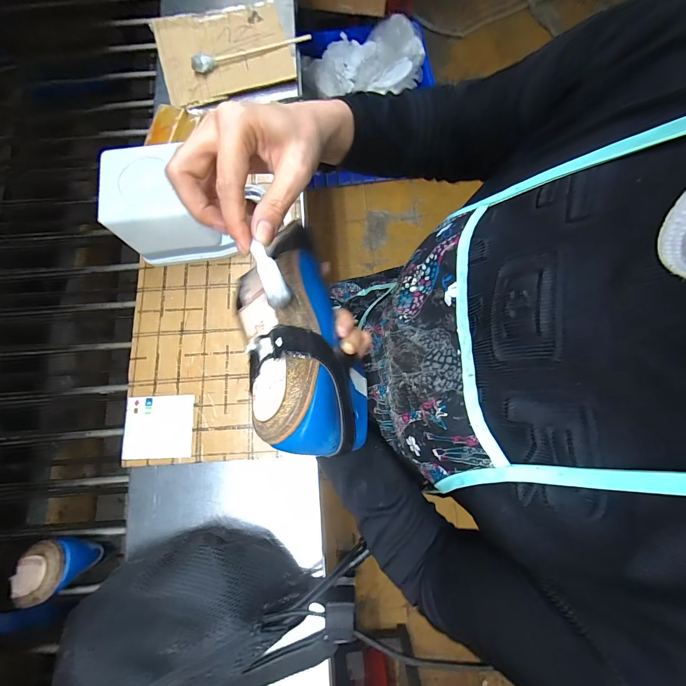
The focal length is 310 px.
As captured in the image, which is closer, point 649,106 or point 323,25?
point 649,106

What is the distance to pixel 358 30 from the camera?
3.624 feet

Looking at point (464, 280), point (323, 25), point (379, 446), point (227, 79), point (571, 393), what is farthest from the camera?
point (323, 25)

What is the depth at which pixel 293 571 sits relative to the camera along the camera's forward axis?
14.11 inches

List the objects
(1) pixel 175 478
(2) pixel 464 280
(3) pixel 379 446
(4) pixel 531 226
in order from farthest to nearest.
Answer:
(1) pixel 175 478 → (3) pixel 379 446 → (2) pixel 464 280 → (4) pixel 531 226

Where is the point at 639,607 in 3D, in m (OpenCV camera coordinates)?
(0.113, 0.101, 0.120)

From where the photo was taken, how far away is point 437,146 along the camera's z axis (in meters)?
0.329

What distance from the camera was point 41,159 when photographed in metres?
0.576

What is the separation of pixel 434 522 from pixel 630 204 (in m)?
0.292

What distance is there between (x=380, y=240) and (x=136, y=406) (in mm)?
1145

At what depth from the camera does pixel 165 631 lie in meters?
0.296

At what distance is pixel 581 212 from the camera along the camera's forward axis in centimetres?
16.0

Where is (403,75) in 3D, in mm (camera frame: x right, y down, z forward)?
(211, -937, 1102)

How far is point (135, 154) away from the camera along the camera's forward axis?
364mm

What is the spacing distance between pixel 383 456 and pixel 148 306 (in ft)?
1.209

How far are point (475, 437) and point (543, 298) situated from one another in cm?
8.5

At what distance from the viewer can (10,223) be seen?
588 mm

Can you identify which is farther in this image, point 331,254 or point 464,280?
point 331,254

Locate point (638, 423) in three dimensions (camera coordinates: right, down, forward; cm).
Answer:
(12.0, 3.2, 12.7)

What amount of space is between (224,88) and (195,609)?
27.88 inches

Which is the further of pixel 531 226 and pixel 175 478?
pixel 175 478

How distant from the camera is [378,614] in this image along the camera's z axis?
3.462ft

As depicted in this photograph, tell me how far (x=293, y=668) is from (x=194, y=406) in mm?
313
